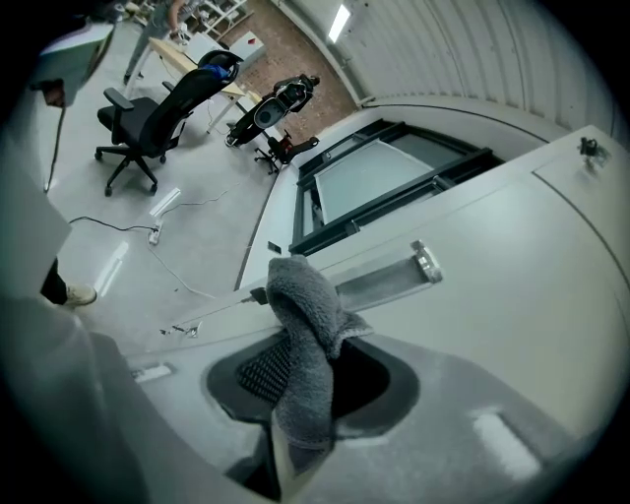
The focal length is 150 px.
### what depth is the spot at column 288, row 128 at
~3.2 metres

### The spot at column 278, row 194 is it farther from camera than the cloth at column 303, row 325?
Yes

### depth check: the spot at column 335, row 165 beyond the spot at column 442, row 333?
Yes

